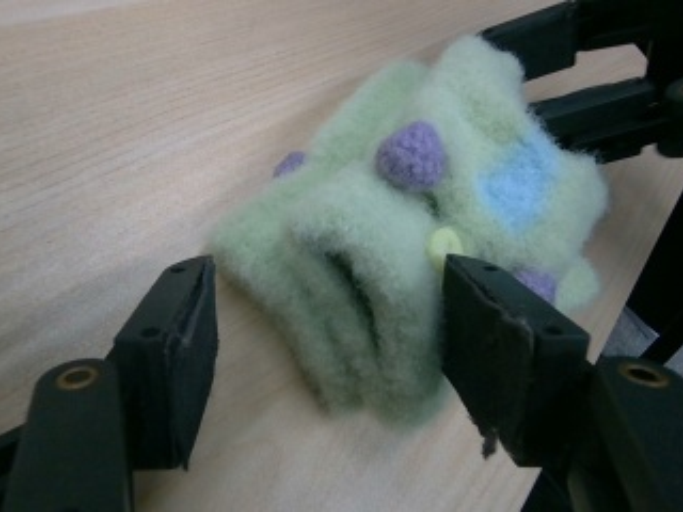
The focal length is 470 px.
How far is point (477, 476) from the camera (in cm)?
13.0
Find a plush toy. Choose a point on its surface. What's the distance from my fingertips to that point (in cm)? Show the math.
Where the fingertips would meet: at (334, 287), depth ≈ 11.4 cm
Plush toy: at (432, 176), depth ≈ 10.7 cm
Forward = object depth - fingertip depth = 10.7 - 11.4 = -0.7 cm
Right of the fingertips ≈ 2.2 cm
Down from the fingertips ≈ -2.6 cm
Distance = √(forward² + right² + down²) = √((-0.7)² + 2.2² + (-2.6)²) = 3.5 cm
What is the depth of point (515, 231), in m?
0.11
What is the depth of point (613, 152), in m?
0.14
